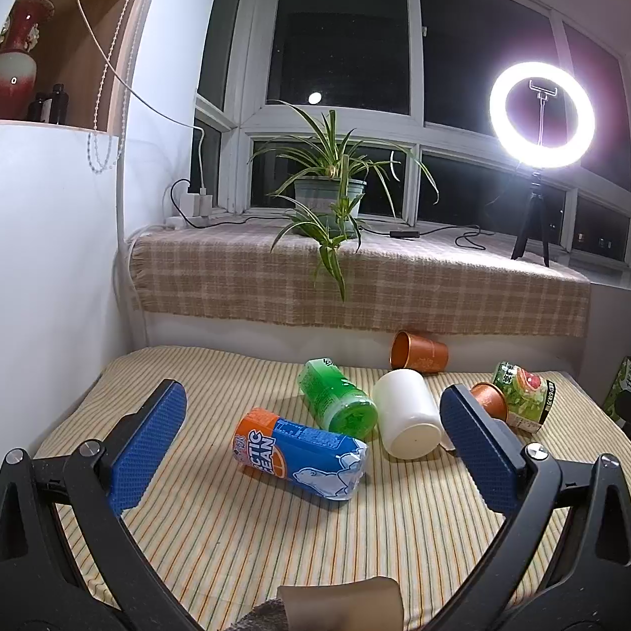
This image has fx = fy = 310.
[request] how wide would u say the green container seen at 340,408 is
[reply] 6.2 centimeters
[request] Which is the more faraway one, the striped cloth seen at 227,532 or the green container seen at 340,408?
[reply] the green container
